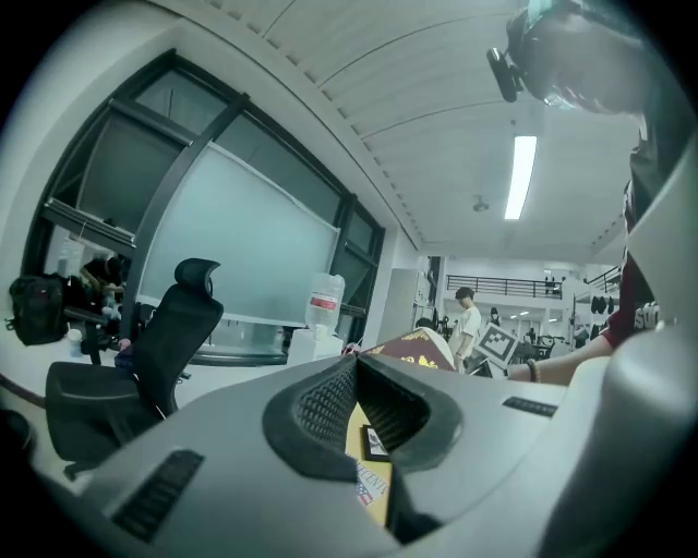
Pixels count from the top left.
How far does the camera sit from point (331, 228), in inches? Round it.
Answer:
Roughly 74in
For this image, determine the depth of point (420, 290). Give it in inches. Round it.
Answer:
Roughly 89in
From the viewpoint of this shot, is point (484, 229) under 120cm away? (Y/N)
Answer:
N
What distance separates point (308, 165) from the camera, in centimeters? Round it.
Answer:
Roughly 158cm
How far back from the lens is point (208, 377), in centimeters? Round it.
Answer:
Roughly 79cm
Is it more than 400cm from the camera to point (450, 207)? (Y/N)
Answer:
N
